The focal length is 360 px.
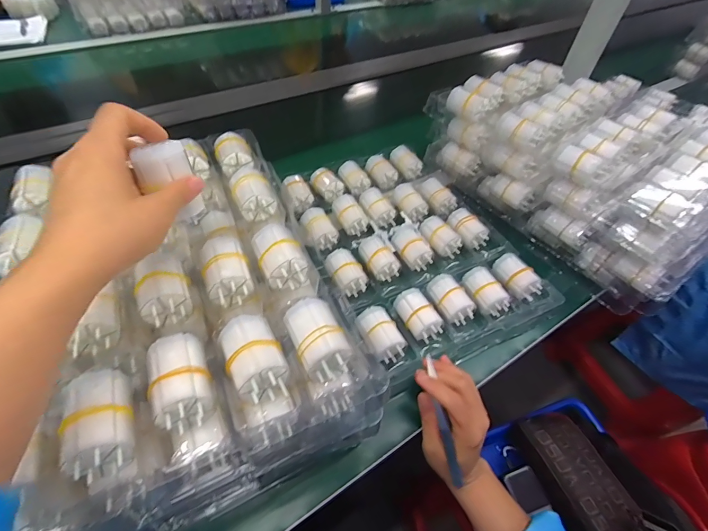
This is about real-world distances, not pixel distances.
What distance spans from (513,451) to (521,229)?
37.2cm

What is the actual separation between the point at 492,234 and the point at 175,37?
1.18 meters

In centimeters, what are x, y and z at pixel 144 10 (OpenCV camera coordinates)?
(-63.2, -77.2, 109.4)

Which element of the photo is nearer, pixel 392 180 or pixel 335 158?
pixel 392 180

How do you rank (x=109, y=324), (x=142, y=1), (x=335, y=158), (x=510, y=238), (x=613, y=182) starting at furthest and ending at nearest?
1. (x=335, y=158)
2. (x=142, y=1)
3. (x=510, y=238)
4. (x=613, y=182)
5. (x=109, y=324)

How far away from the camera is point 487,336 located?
454 millimetres

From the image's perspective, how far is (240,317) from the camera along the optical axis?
0.28 m

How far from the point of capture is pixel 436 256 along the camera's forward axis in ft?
1.71

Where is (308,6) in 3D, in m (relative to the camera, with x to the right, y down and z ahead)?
(-0.163, -0.930, 1.299)

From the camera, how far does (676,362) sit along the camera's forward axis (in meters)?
0.87

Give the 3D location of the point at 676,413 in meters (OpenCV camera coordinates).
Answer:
(0.949, 0.434, 1.063)

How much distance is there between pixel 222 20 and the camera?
1.19 m

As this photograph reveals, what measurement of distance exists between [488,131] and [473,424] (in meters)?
0.42

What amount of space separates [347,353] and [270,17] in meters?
1.35

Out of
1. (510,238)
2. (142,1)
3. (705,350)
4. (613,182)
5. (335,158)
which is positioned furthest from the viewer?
(335,158)

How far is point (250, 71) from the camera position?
1.34m

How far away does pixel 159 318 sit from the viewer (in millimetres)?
293

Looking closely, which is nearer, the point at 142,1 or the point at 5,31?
the point at 5,31

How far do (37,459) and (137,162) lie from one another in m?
0.20

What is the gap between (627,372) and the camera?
1.20 metres

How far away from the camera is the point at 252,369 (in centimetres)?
24.9

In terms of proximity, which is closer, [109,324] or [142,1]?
[109,324]

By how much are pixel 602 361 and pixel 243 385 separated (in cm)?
140.3
